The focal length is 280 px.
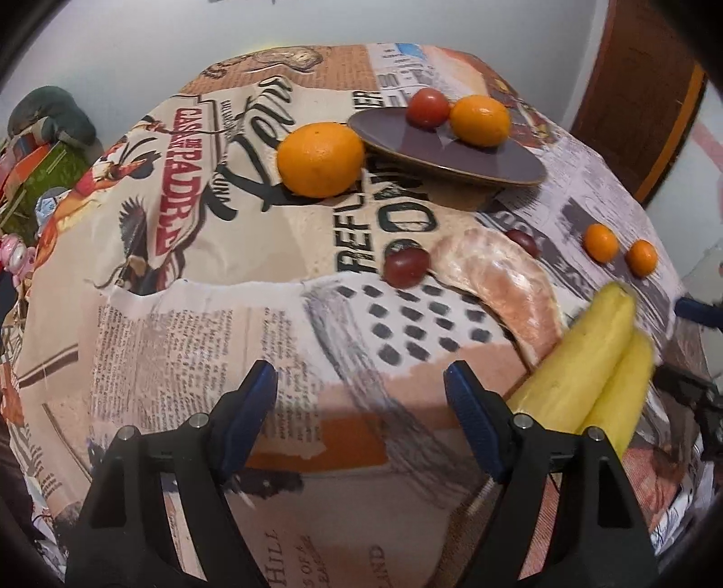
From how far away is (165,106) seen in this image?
0.24 metres

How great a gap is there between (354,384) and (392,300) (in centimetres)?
4.8

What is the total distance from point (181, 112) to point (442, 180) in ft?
1.10

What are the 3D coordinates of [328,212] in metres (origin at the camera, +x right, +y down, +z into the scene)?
(-0.023, -0.053, 0.183)

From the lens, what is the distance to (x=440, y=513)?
0.08 metres

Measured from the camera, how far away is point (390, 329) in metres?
0.13

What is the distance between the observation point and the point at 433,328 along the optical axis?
136mm

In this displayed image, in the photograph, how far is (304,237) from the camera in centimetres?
17.0

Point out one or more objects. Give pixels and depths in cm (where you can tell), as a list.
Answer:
- wooden door [642, 90]
- dark purple plate [497, 157]: 23.8 cm
- red tomato [427, 107]: 23.9 cm
- orange [481, 120]: 21.8 cm
- peeled citrus segment [497, 280]: 13.8 cm

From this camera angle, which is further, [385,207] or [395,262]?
[385,207]

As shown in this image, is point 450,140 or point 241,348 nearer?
point 241,348

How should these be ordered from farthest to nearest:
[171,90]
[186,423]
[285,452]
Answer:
[171,90]
[285,452]
[186,423]

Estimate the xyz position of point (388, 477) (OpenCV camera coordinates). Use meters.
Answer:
(0.011, 0.075, 0.093)

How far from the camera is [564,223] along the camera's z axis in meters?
0.19

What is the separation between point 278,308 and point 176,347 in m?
0.06

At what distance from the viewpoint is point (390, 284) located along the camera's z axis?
0.15 m

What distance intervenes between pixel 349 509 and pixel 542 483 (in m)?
0.07

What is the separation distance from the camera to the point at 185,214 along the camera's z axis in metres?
0.18
